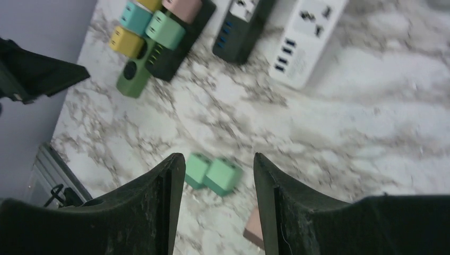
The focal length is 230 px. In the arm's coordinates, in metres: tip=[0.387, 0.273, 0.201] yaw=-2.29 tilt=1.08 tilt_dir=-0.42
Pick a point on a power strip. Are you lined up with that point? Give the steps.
Power strip: pixel (316, 13)
Going straight down, the gripper lands at: (289, 158)
Error right in the picture ≈ 0.053 m
Error up in the picture ≈ 0.155 m
Picture right, in the arm's axes = (cos(yaw), sin(yaw)) = (cos(-2.29), sin(-2.29)) = (-0.659, -0.752)
Picture up, in the arm's axes = (-sin(yaw), cos(yaw)) = (0.752, -0.659)
Move = error right × picture right + error up × picture up = 0.053 × (-0.659, -0.752) + 0.155 × (0.752, -0.659) = (0.082, -0.142) m
Target = tip + move = (0.387, 0.273) + (0.082, -0.142) = (0.469, 0.131) m
Distance to move = √(0.082² + (-0.142)²) = 0.164 m
Lined up (within 0.02 m)? 0.164 ≥ 0.02, so no
